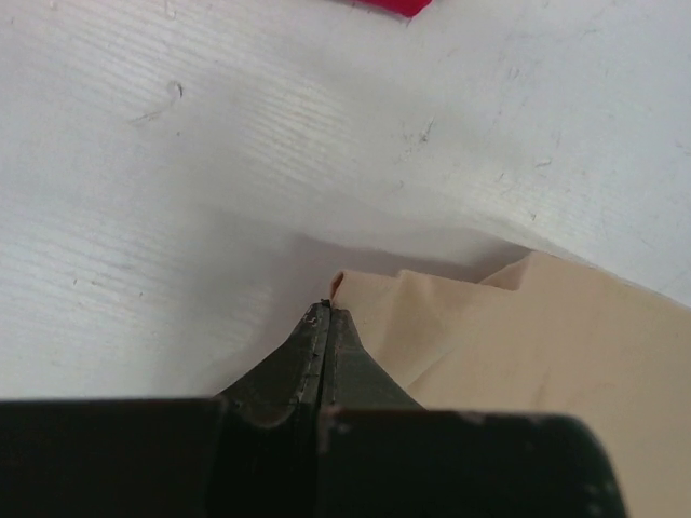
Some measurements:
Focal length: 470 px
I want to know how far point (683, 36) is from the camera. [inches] 8.3in
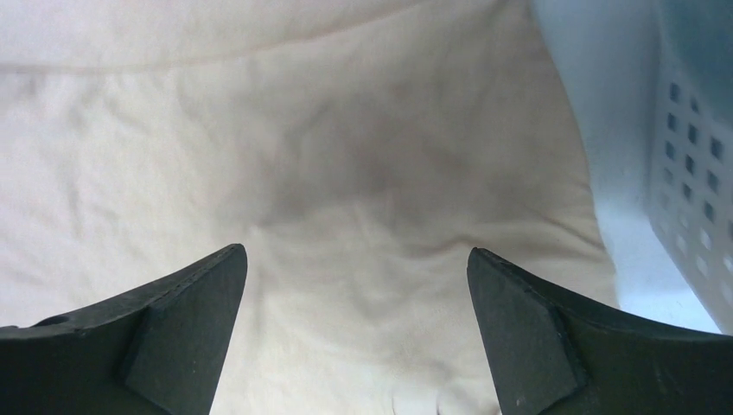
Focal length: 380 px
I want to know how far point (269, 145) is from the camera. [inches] 5.8in
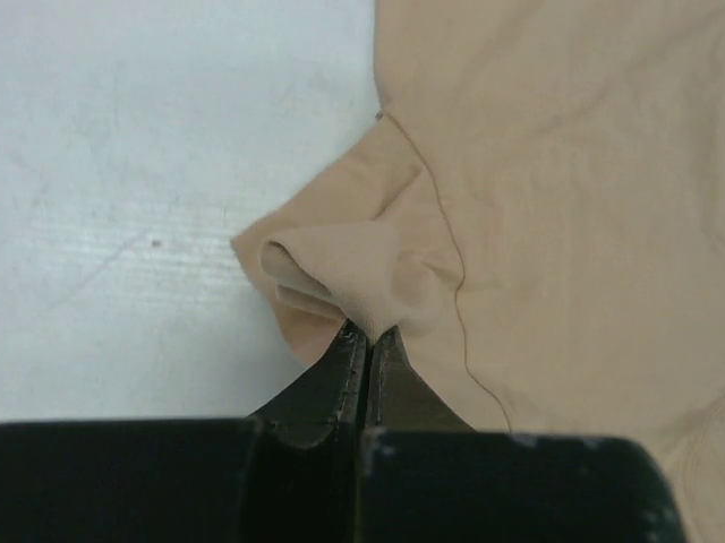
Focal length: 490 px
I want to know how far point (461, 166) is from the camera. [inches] 10.0in
